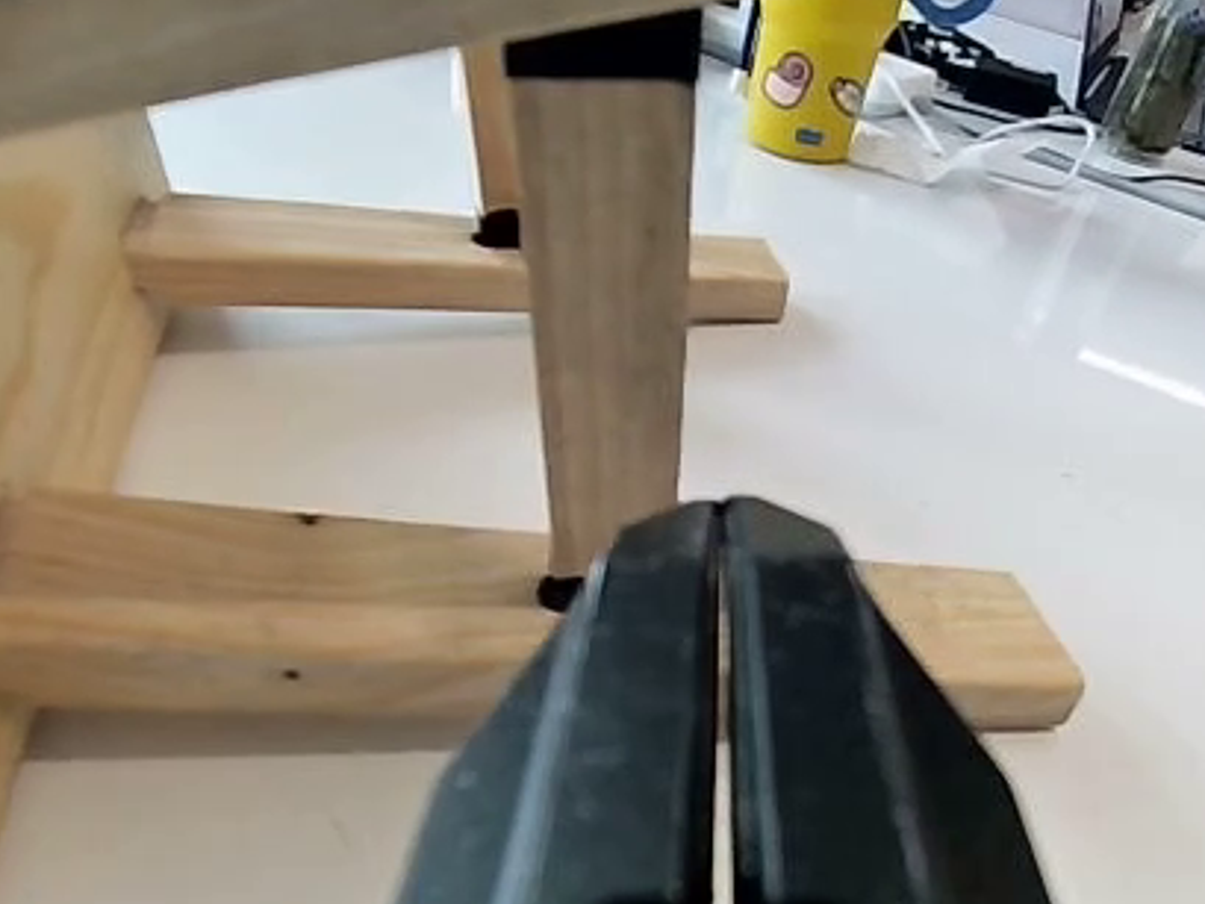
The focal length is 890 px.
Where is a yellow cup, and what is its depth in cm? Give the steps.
Pixel: (823, 27)
Edge pixels: (754, 51), (870, 67)
Size in pixels = √((870 − 754)² + (67 − 51)²) = 117 px
Real size ≈ 7.0 cm
Depth = focal length × real size / size in pixels = 890 × 7.0 / 117 = 53.2 cm
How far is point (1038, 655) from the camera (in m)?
0.216
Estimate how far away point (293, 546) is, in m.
0.171
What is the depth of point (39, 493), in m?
0.165
